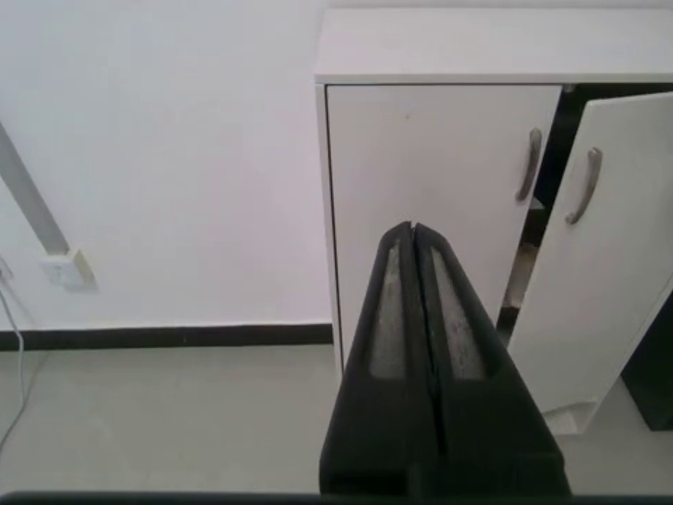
quick q: the cabinet located at (x=532, y=41) under 80 centimetres from the cam? Reply YES or NO. YES
Which one is closer up, point (x=90, y=429) or point (x=354, y=177)? point (x=354, y=177)
distance camera point (x=616, y=438) 82.9 centimetres
Please determine whether point (x=561, y=420) is closer to the camera than point (x=593, y=24). Reply YES or NO. NO
Of point (x=624, y=450) and point (x=325, y=86), which one is farther from the camera? point (x=624, y=450)
What is the direct line distance between point (x=624, y=450) and the cabinet located at (x=532, y=41)? 77.0 centimetres
